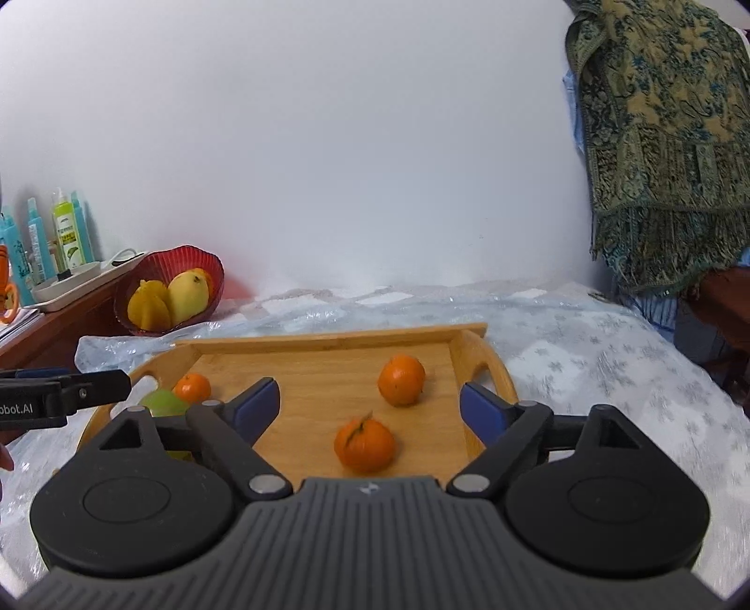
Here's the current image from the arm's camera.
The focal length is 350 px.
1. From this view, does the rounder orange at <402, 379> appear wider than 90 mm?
No
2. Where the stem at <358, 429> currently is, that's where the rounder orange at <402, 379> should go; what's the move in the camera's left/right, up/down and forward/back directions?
32 mm to the left, then 22 mm down, then 50 mm back
